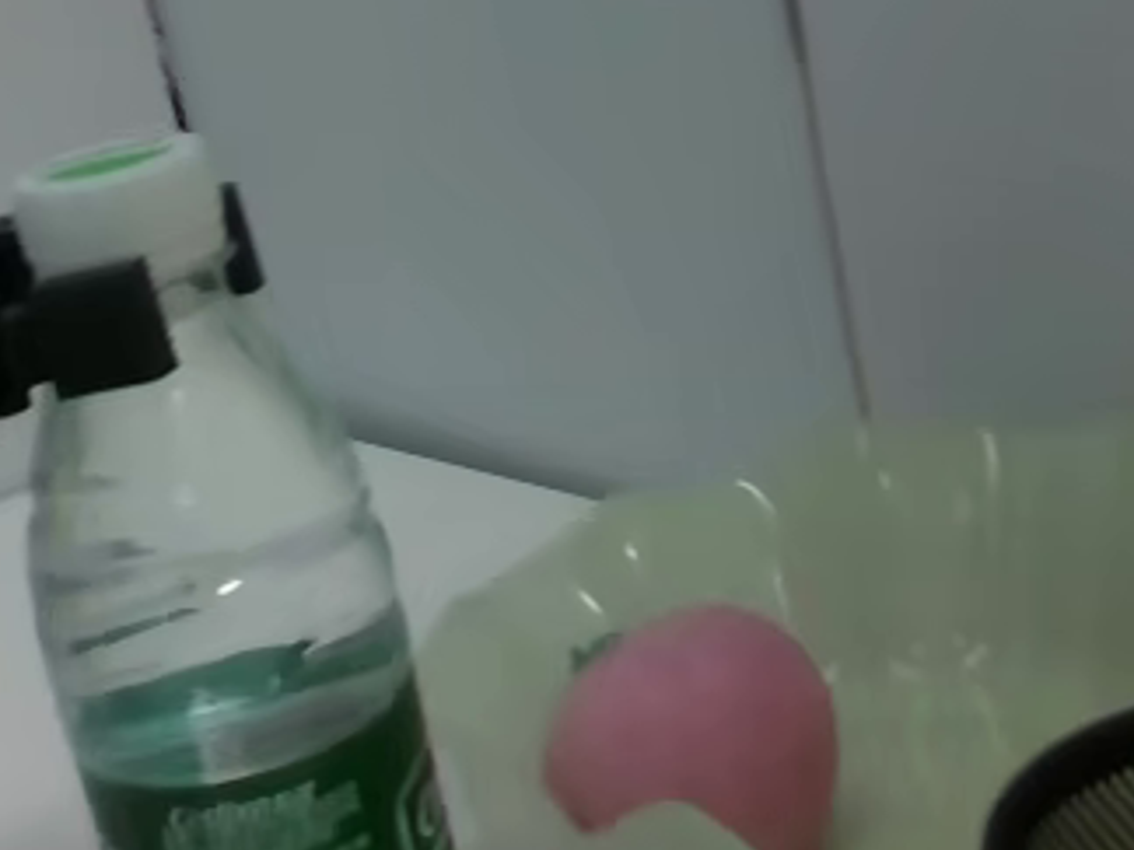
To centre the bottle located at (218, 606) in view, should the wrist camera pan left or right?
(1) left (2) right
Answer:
(1) left
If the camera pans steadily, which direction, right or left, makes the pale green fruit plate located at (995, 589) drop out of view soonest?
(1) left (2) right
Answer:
(1) left
